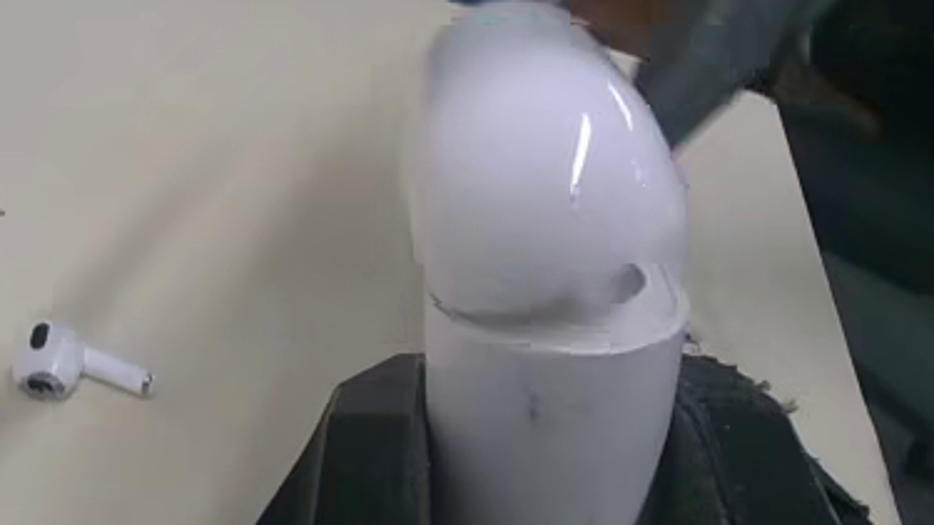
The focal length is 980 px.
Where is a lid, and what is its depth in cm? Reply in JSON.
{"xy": [531, 180], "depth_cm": 6.7}
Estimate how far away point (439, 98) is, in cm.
7.2
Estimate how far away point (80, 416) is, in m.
0.207
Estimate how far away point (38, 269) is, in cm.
24.6
